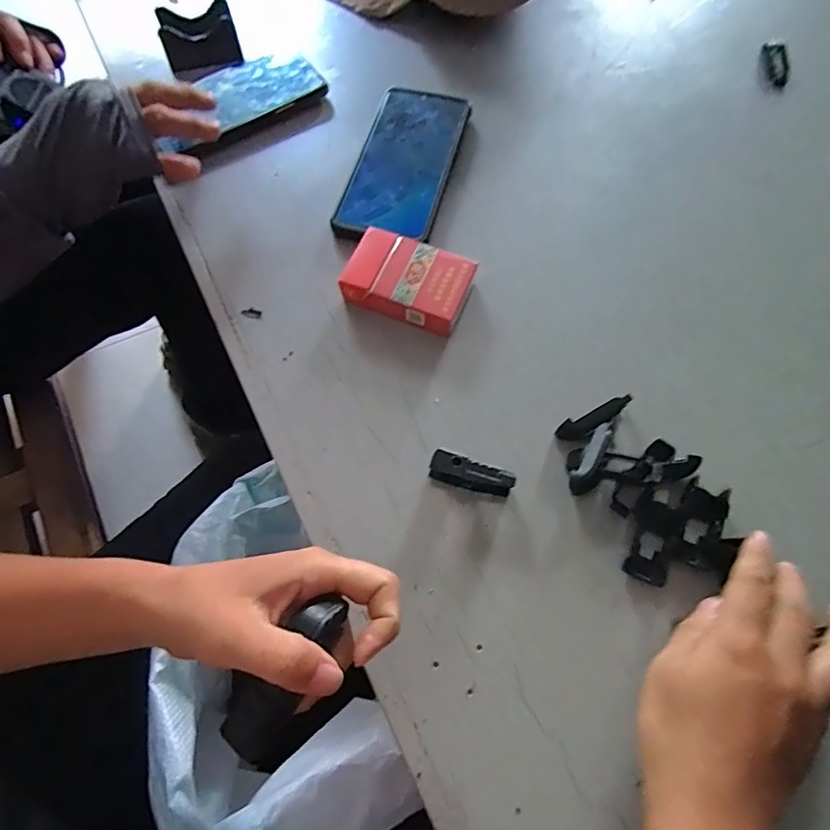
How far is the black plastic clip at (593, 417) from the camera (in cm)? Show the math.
Edges: (554, 434), (631, 399)
Real size parallel to the image plane ≈ 5.6 cm
Apparent size = √((631 − 554)² + (434 − 399)²) = 85 px
Focal length ≈ 500 px
Distance = focal length × real size / apparent size = 500 × 5.6 / 85 = 32.9 cm
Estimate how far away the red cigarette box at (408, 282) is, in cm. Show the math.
Edges: (348, 260), (465, 301)
Real size parallel to the image plane ≈ 9.2 cm
Apparent size = √((465 − 348)² + (301 − 260)²) = 124 px
Distance = focal length × real size / apparent size = 500 × 9.2 / 124 = 37.1 cm
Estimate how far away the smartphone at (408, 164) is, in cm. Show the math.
Edges: (406, 88), (355, 241)
Real size parallel to the image plane ≈ 13.5 cm
Apparent size = √((406 − 355)² + (241 − 88)²) = 161 px
Distance = focal length × real size / apparent size = 500 × 13.5 / 161 = 41.9 cm
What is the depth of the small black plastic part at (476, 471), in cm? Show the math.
Edges: (430, 462), (513, 488)
Real size parallel to the image plane ≈ 5.5 cm
Apparent size = √((513 − 430)² + (488 − 462)²) = 87 px
Distance = focal length × real size / apparent size = 500 × 5.5 / 87 = 31.6 cm
